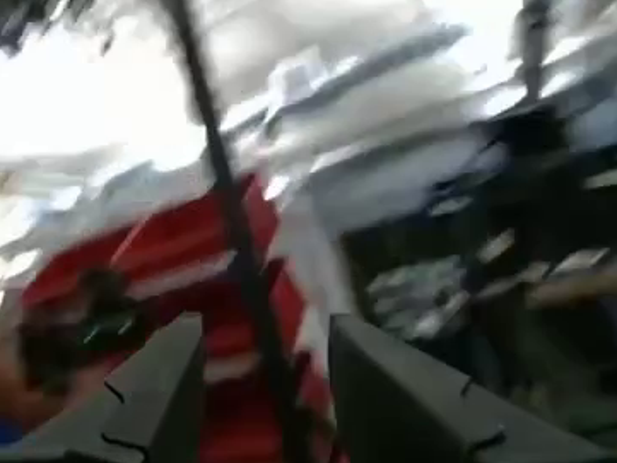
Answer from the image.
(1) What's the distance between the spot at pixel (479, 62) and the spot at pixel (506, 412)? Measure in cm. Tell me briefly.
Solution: My estimate is 428 cm.
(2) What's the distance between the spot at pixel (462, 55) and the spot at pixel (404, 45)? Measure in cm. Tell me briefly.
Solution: My estimate is 44 cm.
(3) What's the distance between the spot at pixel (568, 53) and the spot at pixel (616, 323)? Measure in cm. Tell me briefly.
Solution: My estimate is 219 cm.
